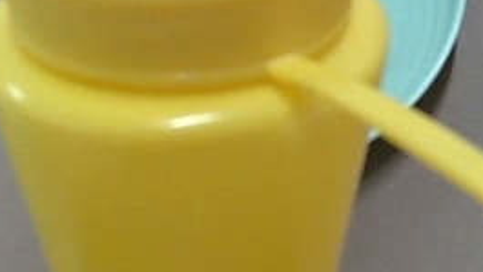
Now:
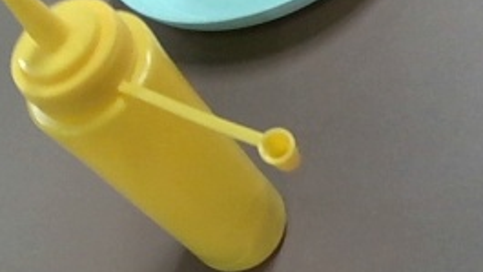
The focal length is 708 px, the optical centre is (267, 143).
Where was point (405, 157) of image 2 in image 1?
out of view
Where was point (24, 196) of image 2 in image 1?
out of view
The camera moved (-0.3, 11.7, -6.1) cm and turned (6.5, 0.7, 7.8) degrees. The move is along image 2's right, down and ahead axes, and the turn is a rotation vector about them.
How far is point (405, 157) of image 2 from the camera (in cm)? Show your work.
Same point in image 1: out of view, so can't triangulate
Depth by eye ≈ 32.6 cm
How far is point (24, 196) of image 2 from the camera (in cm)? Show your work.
Same point in image 1: out of view, so can't triangulate
Depth by eye ≈ 39.6 cm
